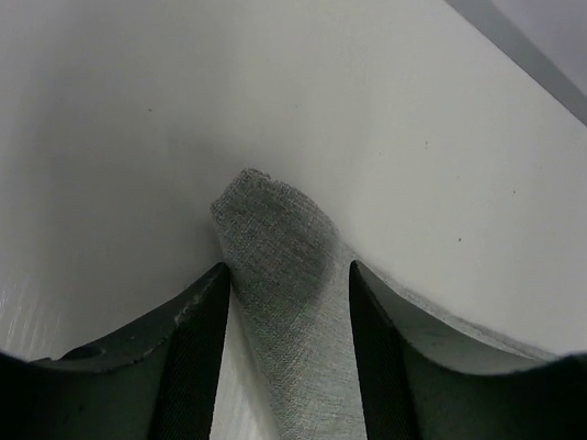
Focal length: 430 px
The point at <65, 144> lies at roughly 12.0cm from the camera.
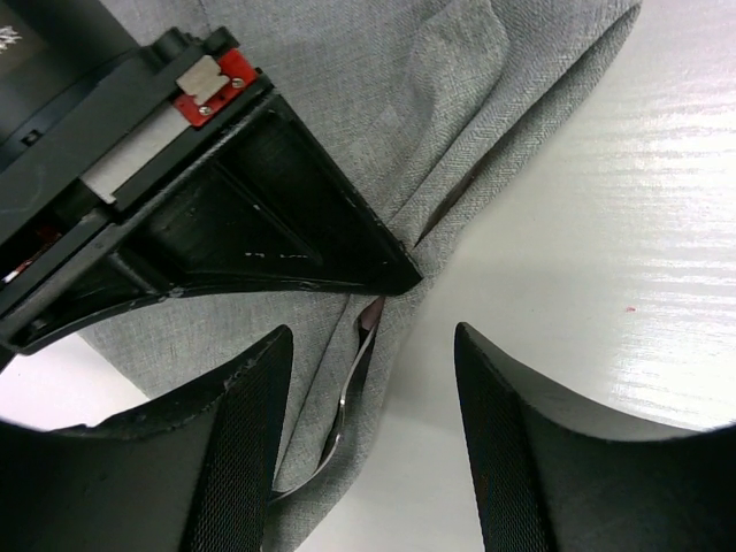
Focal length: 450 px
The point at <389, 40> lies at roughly 16.9cm from the camera.
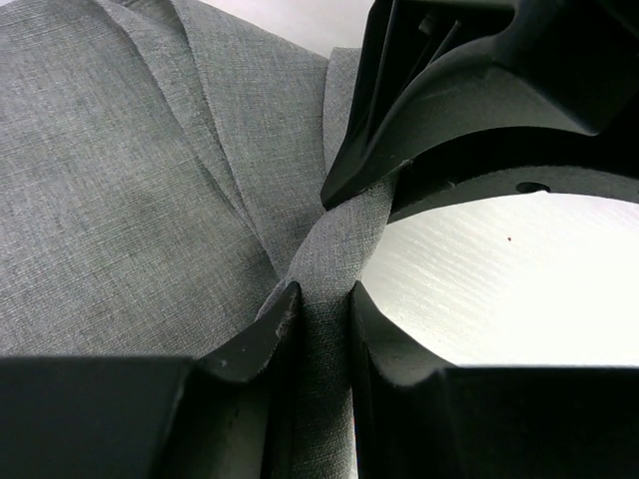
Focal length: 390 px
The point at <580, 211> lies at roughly 22.0cm from the camera.
